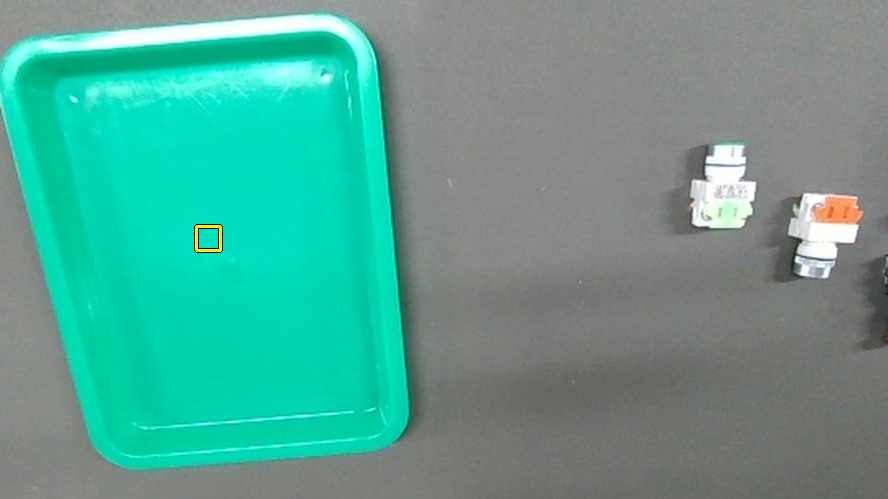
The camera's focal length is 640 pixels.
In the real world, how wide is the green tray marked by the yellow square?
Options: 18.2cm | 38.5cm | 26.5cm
26.5cm

